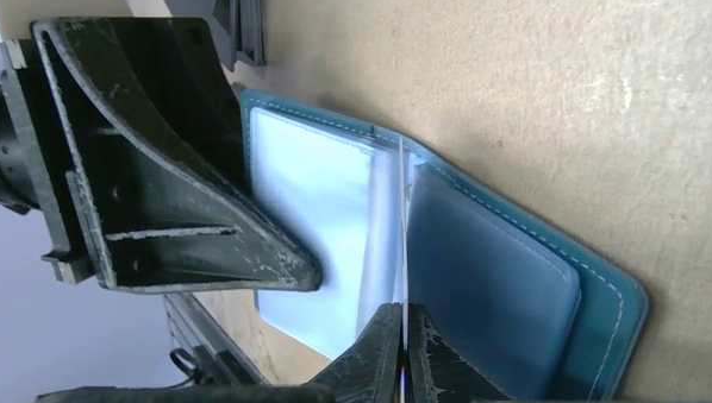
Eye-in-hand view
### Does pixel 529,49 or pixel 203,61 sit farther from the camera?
pixel 203,61

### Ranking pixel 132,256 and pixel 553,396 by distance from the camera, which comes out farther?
pixel 132,256

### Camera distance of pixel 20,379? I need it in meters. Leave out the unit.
0.664

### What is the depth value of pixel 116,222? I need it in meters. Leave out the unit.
0.203

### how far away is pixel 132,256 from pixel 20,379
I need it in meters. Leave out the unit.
0.592

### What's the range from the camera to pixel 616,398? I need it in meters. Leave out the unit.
0.106

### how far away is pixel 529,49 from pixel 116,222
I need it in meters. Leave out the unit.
0.161

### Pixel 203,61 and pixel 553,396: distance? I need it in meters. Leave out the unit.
0.187

